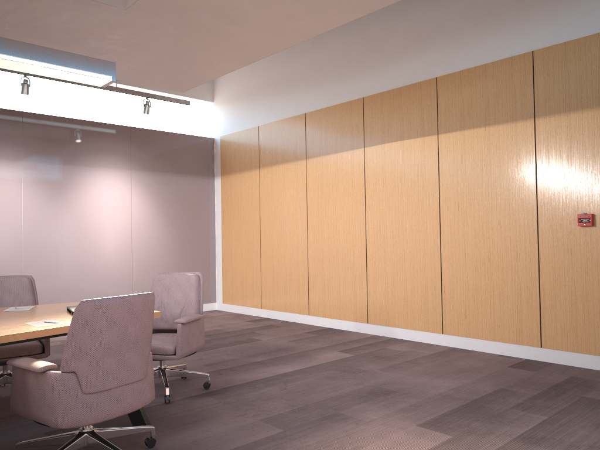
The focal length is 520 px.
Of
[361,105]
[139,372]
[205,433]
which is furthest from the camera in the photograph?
[361,105]

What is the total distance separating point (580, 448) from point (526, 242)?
2.52 metres

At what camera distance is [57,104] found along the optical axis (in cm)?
776

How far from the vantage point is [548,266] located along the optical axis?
500 cm

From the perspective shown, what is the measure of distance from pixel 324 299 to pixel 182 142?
3.73 metres

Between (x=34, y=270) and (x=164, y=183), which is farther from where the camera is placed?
(x=164, y=183)

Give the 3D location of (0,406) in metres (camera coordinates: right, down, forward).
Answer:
(-2.26, 1.37, 3.92)

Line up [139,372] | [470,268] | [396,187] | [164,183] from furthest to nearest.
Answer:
[164,183] → [396,187] → [470,268] → [139,372]

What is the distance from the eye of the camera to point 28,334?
9.26ft

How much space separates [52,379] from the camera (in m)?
2.54

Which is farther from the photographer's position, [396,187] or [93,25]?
[396,187]

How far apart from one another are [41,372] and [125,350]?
1.33 ft

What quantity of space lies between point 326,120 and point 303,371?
3.68 meters

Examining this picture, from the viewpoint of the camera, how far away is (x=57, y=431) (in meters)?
3.39

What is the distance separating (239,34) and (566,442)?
159 inches

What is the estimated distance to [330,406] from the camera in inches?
150

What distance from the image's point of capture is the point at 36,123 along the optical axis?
7.24 m

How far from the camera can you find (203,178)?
9.06 metres

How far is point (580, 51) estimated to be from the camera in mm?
4800

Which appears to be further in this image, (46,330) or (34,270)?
(34,270)

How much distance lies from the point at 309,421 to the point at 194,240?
5826mm

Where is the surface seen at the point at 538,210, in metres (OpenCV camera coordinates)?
(2.33, -0.14, 5.07)

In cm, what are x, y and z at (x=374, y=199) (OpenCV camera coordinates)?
(94, -32, 656)
